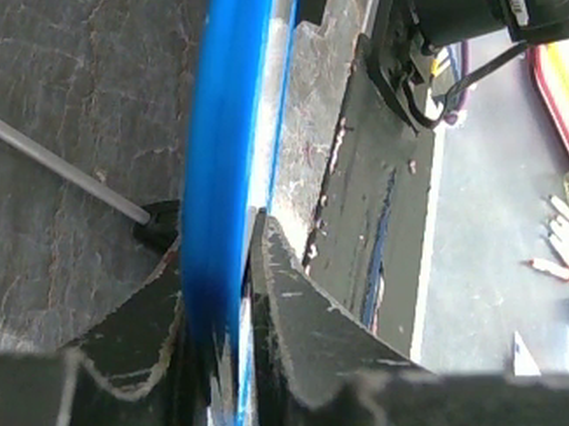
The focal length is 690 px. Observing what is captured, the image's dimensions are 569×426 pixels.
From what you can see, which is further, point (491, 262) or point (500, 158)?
point (500, 158)

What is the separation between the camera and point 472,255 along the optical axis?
555mm

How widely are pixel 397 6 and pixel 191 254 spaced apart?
0.45m

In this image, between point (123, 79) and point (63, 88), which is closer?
point (63, 88)

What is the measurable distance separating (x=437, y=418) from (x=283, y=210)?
0.990ft

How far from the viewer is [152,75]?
26.8cm

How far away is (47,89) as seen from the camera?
222 mm

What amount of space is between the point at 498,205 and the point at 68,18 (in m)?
0.49

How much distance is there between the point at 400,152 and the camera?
1.525 ft

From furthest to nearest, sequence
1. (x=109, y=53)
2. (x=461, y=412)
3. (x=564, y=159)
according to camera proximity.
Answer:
(x=564, y=159)
(x=109, y=53)
(x=461, y=412)

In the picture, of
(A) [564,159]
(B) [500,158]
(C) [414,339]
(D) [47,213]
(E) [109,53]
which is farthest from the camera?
(A) [564,159]

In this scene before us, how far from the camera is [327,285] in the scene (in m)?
0.36

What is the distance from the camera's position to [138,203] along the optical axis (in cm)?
25.2

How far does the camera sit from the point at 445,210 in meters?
0.52

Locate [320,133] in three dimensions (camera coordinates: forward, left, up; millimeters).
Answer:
(380, -19, 45)

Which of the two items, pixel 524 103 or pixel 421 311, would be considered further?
pixel 524 103

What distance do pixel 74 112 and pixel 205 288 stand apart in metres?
0.17

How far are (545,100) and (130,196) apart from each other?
71.8 cm

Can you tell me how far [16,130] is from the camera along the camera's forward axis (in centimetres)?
21.0

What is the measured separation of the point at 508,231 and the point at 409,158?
22.3 centimetres

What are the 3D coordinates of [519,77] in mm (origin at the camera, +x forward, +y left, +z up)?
(801, -272, 158)

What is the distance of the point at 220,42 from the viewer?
0.06 m

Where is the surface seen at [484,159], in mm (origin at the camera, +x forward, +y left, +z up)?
(629, -179, 49)
